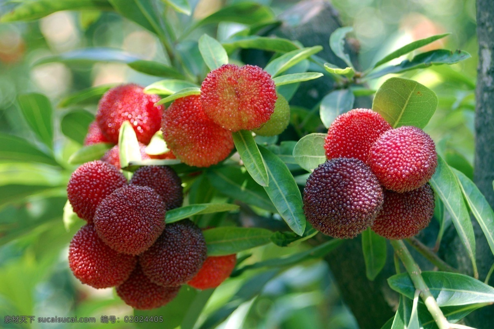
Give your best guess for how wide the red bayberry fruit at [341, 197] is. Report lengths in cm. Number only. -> 2.7
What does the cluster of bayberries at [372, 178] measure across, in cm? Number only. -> 4.7
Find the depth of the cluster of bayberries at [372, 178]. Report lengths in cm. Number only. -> 22.9
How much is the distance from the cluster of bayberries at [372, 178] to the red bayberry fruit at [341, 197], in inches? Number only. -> 0.5
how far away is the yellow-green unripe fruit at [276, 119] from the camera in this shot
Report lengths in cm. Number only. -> 25.8
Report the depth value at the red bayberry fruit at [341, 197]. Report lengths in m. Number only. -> 0.226
